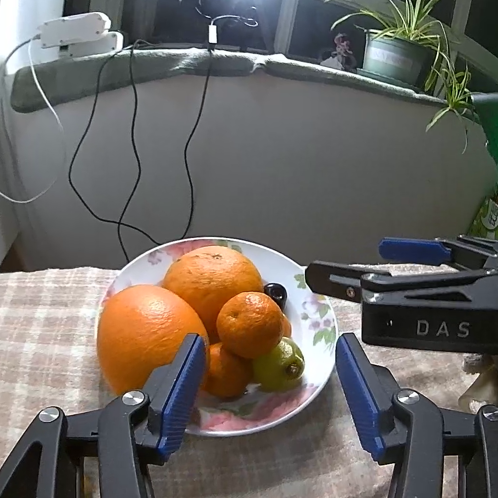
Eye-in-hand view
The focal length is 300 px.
Operator: open gripper how much for the small orange at column 250, row 324?
Robot: 3.7 centimetres
Operator: Depth check: which is nearer the camera, the potted plant at column 405, row 51 or the floral plate at column 256, row 412?
Robot: the floral plate
Operator: How far off is the small orange at column 250, row 324 from whoever took this picture?
Robot: 16.1 centimetres
